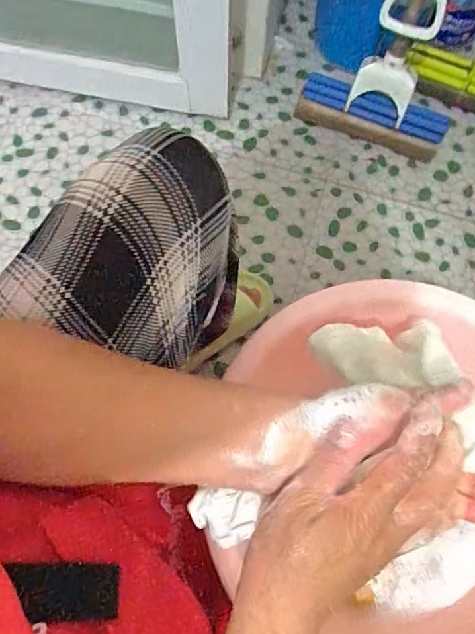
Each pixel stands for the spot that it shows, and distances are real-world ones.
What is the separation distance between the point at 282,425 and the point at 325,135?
2.600 feet

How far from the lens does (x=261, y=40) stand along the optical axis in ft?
3.13

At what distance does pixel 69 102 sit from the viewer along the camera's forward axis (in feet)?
3.24

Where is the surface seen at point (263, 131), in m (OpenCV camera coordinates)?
(0.050, -0.358, 0.975)

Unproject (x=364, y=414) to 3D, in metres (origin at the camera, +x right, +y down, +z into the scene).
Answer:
(0.074, 0.057, 0.298)

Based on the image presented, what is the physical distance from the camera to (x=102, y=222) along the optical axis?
0.31 meters

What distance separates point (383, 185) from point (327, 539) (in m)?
0.80

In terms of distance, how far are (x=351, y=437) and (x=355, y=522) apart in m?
0.04

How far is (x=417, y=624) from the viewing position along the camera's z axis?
1.780 feet

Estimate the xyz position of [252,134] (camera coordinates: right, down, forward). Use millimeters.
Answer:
(29, -351, 975)

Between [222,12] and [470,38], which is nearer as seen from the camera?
[222,12]

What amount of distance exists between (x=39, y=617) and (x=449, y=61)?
3.402 ft

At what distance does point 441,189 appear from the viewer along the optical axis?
94.4cm

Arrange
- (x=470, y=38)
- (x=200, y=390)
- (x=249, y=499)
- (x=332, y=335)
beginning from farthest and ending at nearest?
(x=470, y=38) > (x=332, y=335) > (x=249, y=499) > (x=200, y=390)

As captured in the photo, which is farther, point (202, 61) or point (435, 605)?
point (202, 61)

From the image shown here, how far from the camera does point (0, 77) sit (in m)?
0.97

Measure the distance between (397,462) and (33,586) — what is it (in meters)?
0.23

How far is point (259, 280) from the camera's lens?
833 millimetres

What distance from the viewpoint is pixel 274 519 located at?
0.894ft

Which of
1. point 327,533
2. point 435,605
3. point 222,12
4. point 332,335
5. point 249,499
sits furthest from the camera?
point 222,12

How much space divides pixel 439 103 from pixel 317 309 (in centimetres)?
67.8

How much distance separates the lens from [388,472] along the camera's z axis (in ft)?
0.89

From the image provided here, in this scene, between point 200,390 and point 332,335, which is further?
point 332,335
